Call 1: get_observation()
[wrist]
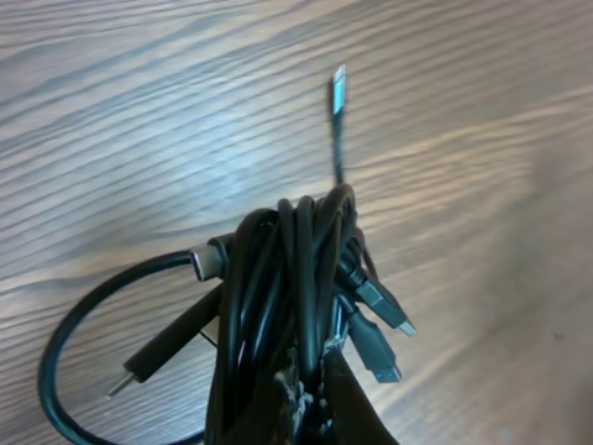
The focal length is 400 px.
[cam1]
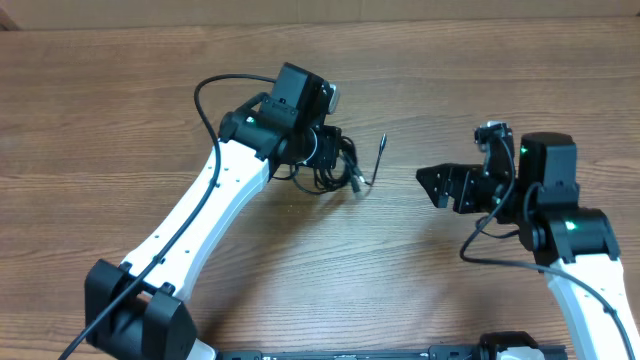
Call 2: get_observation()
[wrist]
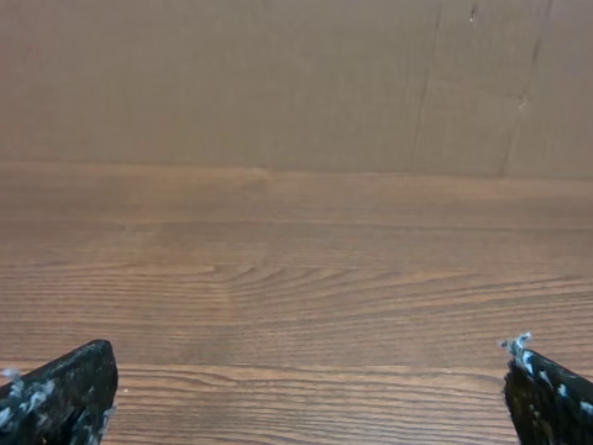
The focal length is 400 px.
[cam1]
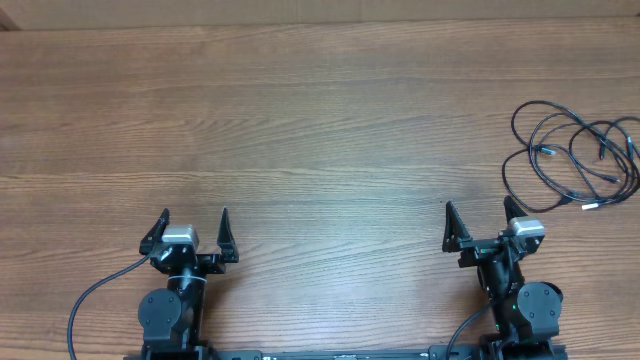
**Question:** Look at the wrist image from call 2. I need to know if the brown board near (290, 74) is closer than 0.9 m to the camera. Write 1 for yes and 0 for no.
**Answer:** 1

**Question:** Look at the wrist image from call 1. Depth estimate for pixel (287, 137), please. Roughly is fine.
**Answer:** It's 0.28 m away.

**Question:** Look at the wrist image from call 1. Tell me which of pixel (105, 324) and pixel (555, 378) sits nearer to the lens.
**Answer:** Pixel (105, 324) is closer.

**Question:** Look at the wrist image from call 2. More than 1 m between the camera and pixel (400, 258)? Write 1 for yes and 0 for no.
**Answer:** 0

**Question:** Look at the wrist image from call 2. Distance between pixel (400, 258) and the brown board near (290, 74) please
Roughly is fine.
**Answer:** I get 0.31 m.

